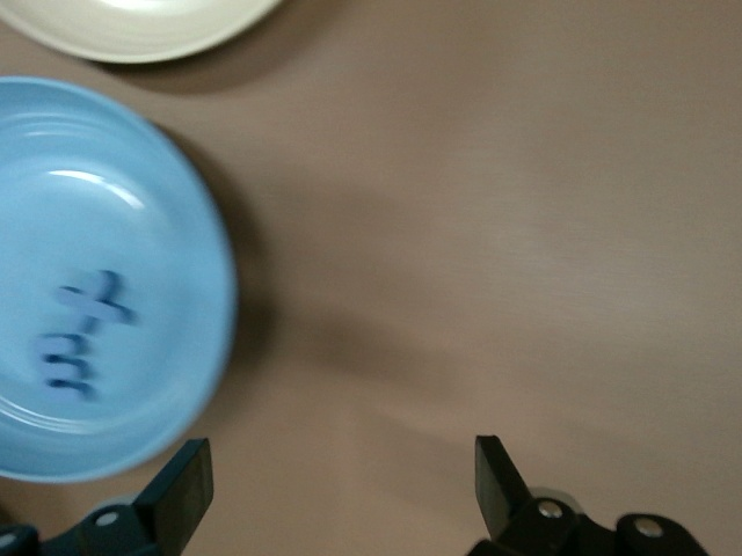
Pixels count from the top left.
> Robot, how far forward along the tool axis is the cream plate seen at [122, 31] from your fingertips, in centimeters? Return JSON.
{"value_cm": 6.4}
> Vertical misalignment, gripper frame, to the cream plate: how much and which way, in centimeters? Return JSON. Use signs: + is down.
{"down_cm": -16.9}
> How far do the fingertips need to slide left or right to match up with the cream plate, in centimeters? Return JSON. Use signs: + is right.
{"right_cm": -10.6}
